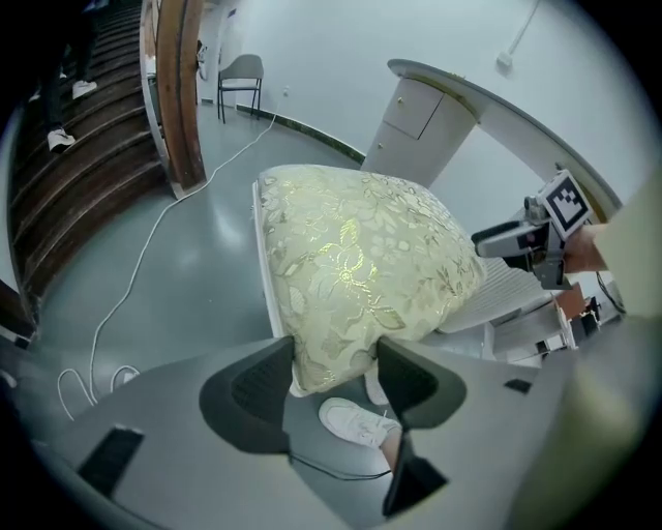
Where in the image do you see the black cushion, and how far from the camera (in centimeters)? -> no black cushion in view
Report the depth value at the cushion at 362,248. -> 13.1 centimeters
